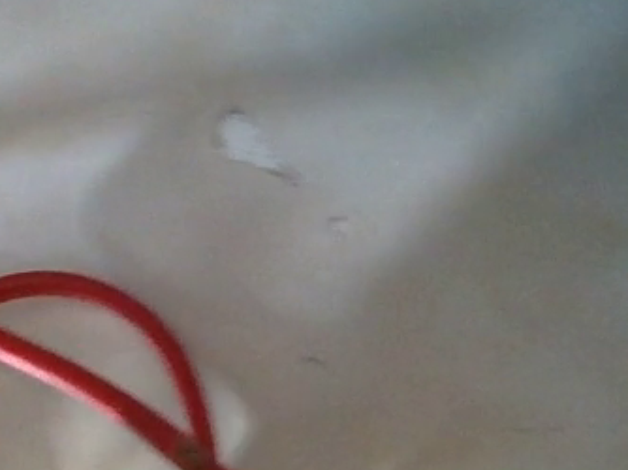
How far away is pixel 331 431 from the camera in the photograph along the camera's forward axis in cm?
9.1

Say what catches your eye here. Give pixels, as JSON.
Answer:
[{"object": "red cable", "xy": [46, 284]}]

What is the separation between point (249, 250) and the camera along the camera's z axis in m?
0.091

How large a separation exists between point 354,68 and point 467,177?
0.061 ft

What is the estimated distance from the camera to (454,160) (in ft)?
0.297

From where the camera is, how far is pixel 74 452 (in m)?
0.091

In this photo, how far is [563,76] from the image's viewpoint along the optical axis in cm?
9.0

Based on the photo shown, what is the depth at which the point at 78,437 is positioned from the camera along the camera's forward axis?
0.300 feet

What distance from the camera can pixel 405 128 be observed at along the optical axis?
0.091 meters

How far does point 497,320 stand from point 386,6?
0.129ft

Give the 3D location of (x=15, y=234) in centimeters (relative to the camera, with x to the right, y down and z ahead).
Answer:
(-3.8, 0.0, 9.1)

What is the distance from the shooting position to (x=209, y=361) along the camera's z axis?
0.091 meters

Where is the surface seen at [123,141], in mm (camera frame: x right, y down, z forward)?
(-24, -12, 91)

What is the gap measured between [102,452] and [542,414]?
0.055 meters

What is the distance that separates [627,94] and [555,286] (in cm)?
2.3
